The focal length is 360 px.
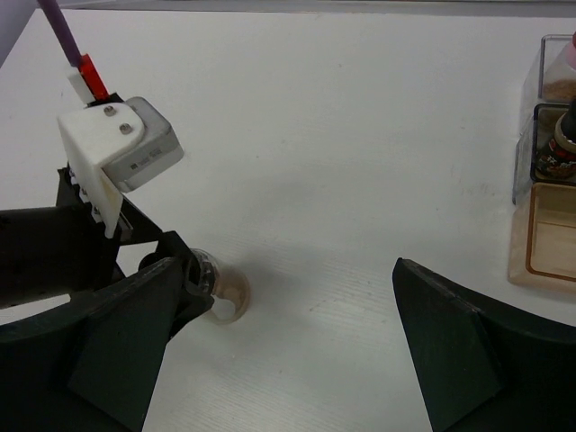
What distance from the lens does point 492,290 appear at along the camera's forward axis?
0.335 m

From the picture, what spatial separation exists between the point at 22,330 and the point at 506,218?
39.5 centimetres

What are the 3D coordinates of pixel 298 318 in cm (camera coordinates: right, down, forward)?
(1.4, 10.9, 37.3)

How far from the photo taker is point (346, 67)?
46.7cm

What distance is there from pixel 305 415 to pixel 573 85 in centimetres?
39.2

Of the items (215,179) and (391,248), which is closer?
(391,248)

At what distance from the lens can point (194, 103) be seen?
0.512 meters

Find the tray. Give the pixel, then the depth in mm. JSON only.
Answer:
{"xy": [551, 241], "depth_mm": 335}

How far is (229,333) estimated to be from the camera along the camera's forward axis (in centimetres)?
38.6

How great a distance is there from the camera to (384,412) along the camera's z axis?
0.323 m

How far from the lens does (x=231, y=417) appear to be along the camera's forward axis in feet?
1.166

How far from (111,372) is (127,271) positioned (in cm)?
38.6

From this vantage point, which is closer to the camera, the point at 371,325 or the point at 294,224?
the point at 371,325

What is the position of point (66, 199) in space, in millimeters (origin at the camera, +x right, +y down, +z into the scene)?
(-142, -10, 228)

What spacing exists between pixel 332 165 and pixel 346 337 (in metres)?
0.195

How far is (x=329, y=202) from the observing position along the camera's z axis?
40.8cm

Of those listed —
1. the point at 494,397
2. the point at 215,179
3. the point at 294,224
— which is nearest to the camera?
the point at 494,397

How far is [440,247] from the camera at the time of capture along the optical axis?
36.0cm
